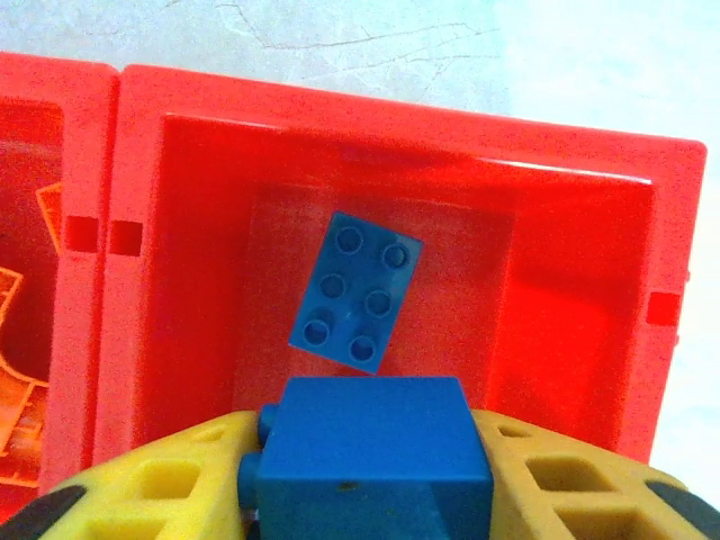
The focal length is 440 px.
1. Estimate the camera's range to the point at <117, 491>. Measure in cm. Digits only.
6.4
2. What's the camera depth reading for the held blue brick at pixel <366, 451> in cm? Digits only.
7.2
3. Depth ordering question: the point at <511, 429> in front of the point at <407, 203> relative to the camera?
Yes.
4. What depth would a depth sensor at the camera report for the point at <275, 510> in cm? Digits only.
6.8
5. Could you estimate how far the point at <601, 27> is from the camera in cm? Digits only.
16.1
